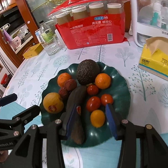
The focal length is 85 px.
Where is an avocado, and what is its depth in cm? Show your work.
Location: (88, 73)
Opposite edges: (83, 60), (91, 83)
Span in pixels = √((91 - 83)² + (83 - 60)²) = 24 px
Physical span ≈ 6.3 cm
Depth = focal length · physical span / span in pixels = 85 · 6.3 / 24 = 22.3 cm
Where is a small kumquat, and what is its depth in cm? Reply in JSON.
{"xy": [97, 118], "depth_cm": 15.7}
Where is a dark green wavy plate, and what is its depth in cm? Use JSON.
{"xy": [123, 94], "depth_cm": 18.5}
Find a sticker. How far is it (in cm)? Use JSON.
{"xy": [53, 108], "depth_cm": 17.8}
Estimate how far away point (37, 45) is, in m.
0.47
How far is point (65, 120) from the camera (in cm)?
8.1
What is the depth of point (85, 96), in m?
0.21
